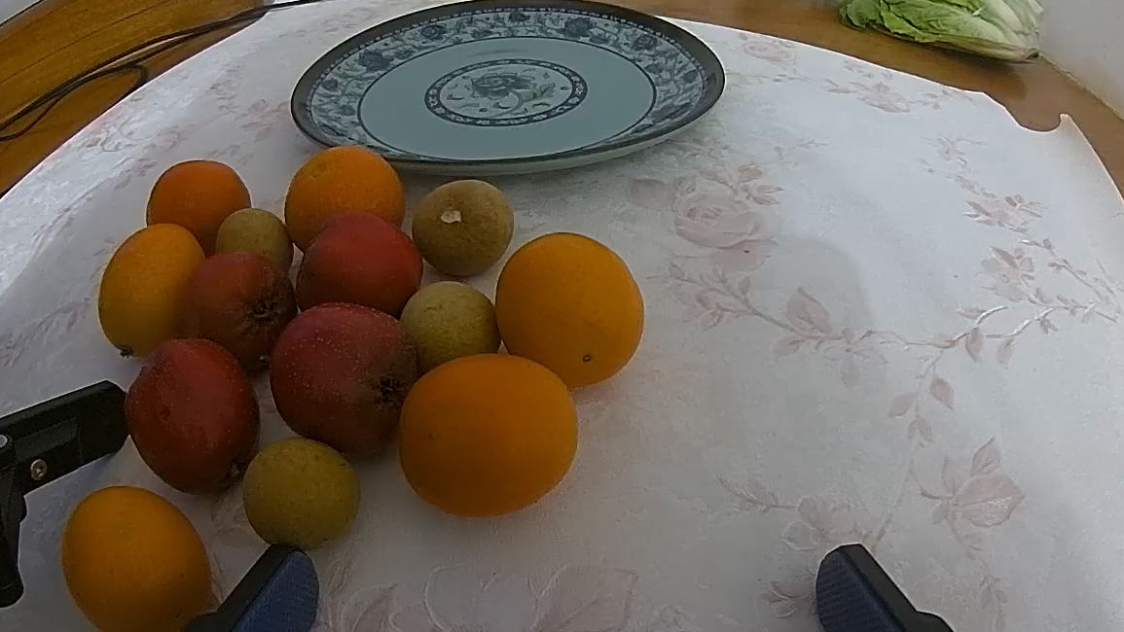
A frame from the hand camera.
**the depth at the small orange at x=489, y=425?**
Roughly 10.5cm.

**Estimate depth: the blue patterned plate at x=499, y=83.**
Looks like 23.7cm.

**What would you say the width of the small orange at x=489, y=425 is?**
Just about 3.3cm.

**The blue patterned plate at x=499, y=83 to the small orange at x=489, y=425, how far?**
Straight line: 19.0cm.

